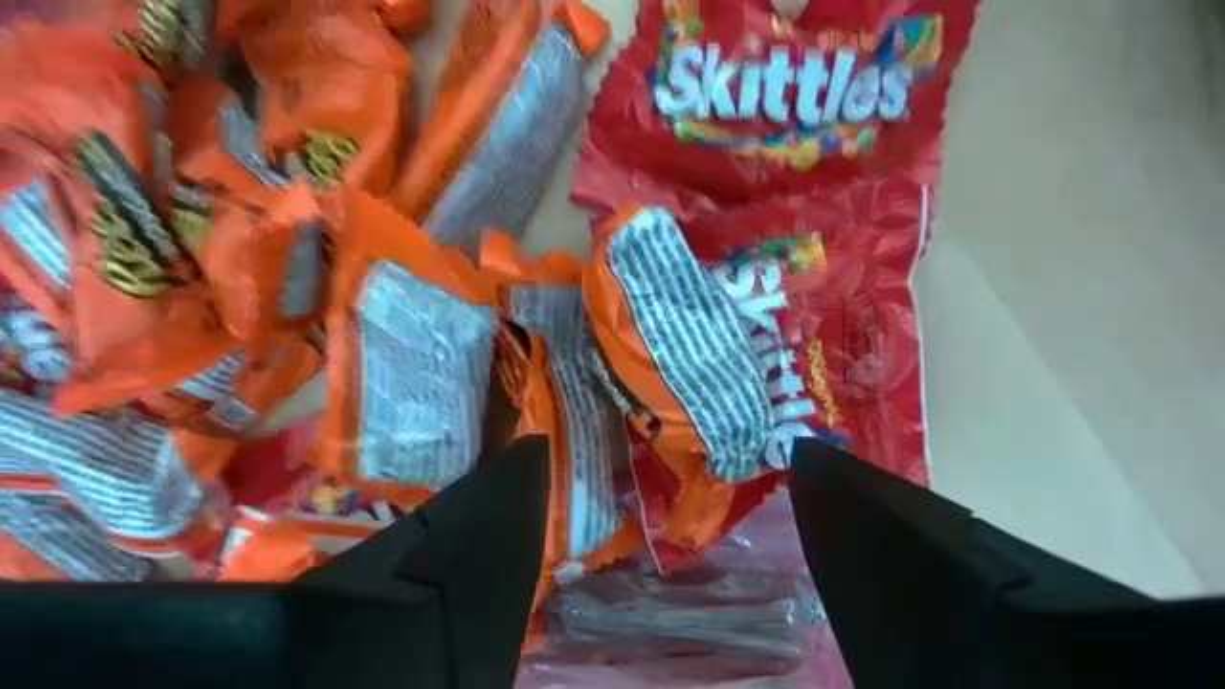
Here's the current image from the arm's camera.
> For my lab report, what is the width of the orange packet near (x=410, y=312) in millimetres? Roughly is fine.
33
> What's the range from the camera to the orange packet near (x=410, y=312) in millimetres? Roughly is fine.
116
